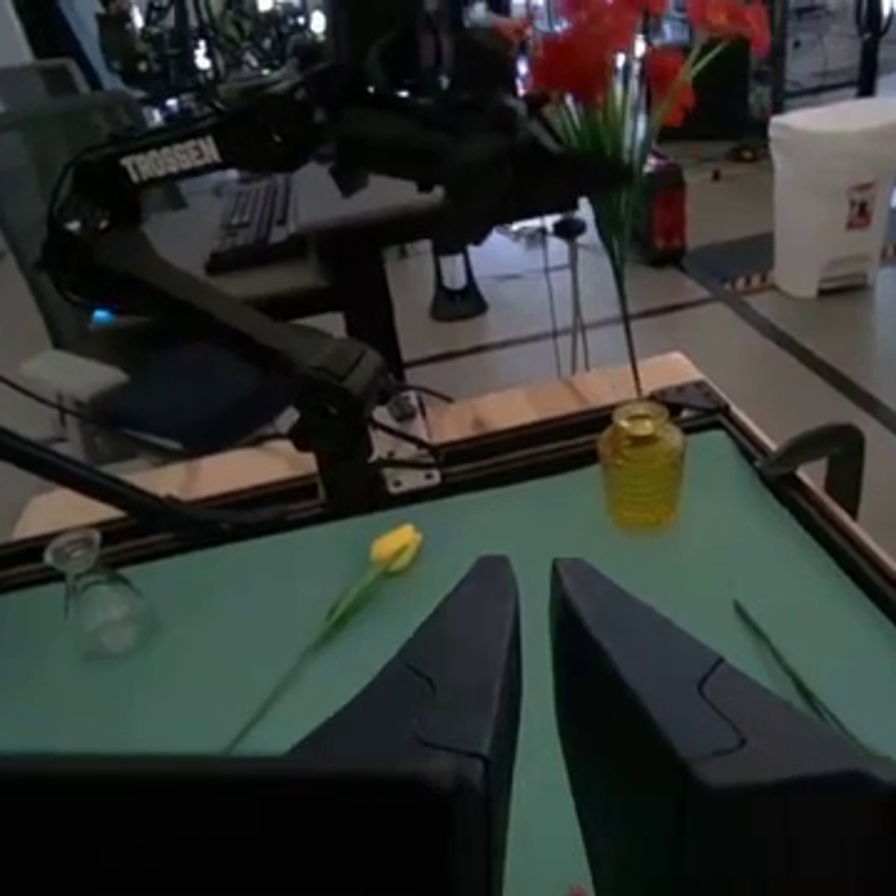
Edge to edge, the yellow vase at 638,446 spans 0.07 m.
The estimate for the length of the yellow vase at 638,446 is 0.11 m.
